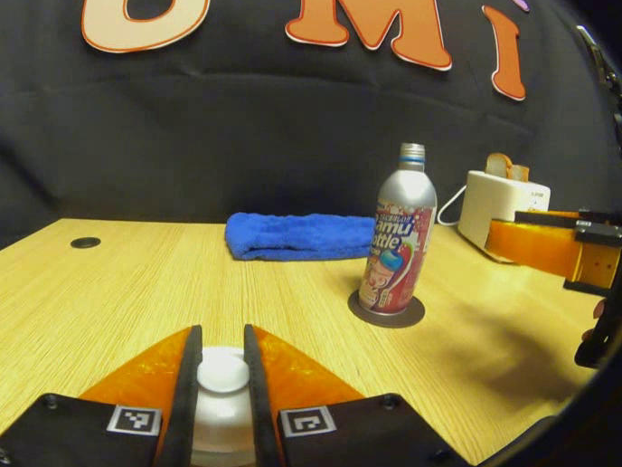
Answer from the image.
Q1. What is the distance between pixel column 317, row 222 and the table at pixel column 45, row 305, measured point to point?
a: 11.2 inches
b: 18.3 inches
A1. b

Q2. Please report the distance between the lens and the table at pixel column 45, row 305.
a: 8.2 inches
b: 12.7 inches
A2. a

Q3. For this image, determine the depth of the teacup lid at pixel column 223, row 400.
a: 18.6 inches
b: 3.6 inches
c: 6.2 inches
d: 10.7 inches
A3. b

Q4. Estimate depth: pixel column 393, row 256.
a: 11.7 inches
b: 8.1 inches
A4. a

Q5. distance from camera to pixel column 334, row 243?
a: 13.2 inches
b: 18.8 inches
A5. b

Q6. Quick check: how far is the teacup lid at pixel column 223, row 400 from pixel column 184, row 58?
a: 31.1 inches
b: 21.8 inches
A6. b

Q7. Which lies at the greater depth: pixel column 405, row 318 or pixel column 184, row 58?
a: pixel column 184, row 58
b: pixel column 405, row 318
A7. a

